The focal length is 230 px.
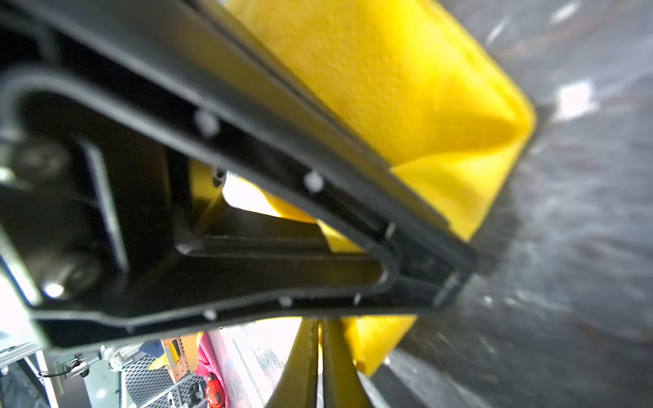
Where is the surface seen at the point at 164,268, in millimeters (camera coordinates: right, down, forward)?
(-34, 15, 49)

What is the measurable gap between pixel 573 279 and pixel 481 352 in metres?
0.025

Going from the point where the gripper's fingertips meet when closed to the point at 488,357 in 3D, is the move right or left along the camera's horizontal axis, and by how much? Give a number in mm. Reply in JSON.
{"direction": "right", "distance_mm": 37}

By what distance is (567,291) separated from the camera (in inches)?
1.45

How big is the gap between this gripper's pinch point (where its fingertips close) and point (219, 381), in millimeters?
677

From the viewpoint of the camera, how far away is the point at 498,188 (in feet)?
0.132

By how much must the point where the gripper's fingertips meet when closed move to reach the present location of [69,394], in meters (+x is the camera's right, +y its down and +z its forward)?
(-0.752, 0.512, 0.589)

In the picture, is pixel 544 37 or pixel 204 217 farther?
pixel 204 217

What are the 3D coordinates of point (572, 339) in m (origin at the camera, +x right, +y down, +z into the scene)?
(0.042, 0.022, 0.038)

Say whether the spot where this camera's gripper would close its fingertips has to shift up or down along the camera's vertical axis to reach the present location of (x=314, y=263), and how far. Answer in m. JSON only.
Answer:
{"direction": "up", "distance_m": 0.037}

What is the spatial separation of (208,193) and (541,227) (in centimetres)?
7.2

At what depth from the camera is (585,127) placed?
0.103 ft

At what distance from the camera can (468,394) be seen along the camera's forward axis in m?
0.055

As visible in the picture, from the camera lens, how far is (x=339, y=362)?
0.066 meters

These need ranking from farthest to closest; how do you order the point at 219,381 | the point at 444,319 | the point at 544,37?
the point at 219,381
the point at 444,319
the point at 544,37

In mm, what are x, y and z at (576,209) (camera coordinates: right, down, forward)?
(38, 2, 34)

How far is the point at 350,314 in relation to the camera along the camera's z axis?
0.148 ft

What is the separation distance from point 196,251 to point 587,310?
2.87 inches

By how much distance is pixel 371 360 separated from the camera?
0.209 ft

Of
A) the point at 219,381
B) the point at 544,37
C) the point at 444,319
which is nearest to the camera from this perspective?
the point at 544,37

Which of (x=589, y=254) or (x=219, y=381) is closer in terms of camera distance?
(x=589, y=254)

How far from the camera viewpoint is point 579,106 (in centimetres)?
3.1

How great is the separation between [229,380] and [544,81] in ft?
2.052

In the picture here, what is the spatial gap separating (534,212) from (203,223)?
2.76 inches

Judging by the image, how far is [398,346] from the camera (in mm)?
69

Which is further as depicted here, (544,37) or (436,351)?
(436,351)
